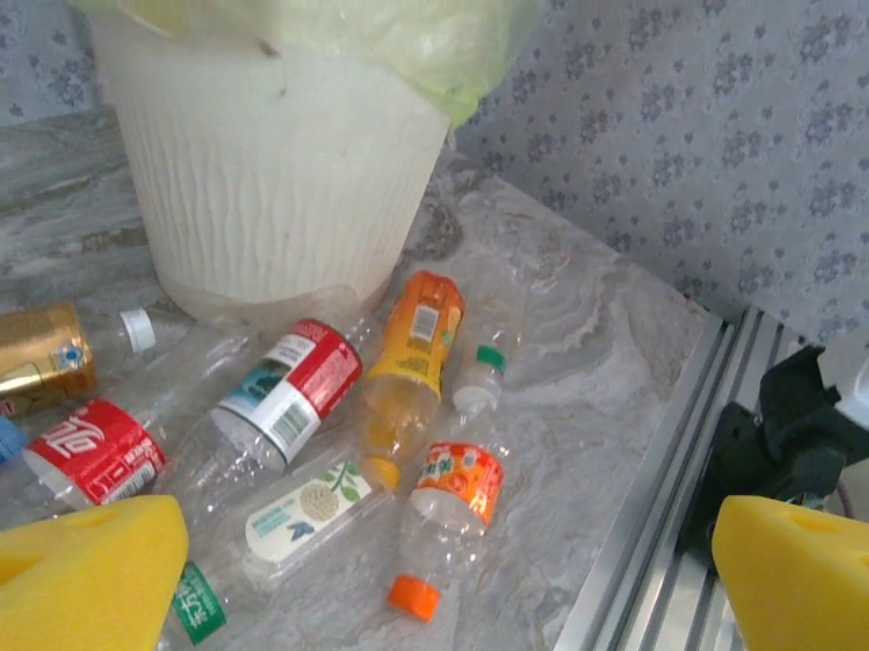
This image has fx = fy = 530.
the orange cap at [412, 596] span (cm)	2.9
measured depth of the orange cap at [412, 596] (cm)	32.7
